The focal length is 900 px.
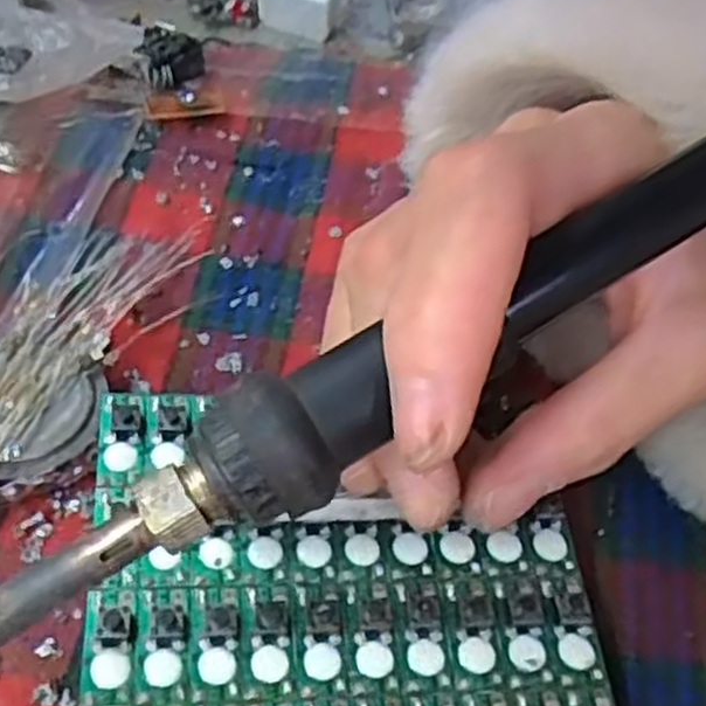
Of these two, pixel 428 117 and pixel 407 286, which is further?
pixel 428 117

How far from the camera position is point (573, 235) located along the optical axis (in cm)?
15.0

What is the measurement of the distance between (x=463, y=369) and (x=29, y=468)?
0.099 meters

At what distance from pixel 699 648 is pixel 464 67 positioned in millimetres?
135

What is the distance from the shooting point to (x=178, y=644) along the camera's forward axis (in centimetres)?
15.7

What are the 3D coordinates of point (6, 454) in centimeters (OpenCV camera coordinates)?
(-7.1, 2.1, 17.9)

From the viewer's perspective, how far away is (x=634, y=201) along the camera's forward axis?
0.502 feet

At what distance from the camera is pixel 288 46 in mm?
300

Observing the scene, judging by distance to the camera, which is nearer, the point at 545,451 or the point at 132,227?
the point at 545,451

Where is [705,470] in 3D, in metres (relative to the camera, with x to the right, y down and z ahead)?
(0.071, 0.025, 0.187)

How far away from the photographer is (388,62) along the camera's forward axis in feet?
0.980

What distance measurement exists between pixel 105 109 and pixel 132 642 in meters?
0.166

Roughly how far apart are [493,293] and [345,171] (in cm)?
14.1

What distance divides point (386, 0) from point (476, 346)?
0.229 meters

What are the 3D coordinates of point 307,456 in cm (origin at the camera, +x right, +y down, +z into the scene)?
(-0.7, 1.6, 13.3)

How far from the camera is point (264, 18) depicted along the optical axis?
0.306 metres

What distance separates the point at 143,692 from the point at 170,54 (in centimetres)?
19.2

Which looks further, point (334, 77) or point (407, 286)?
point (334, 77)

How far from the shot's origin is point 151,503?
13.5 centimetres

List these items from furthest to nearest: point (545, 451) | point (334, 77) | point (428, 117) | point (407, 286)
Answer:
1. point (334, 77)
2. point (428, 117)
3. point (545, 451)
4. point (407, 286)

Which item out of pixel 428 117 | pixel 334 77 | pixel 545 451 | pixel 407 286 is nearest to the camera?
pixel 407 286

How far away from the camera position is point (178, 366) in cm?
21.3

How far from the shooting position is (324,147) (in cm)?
26.9
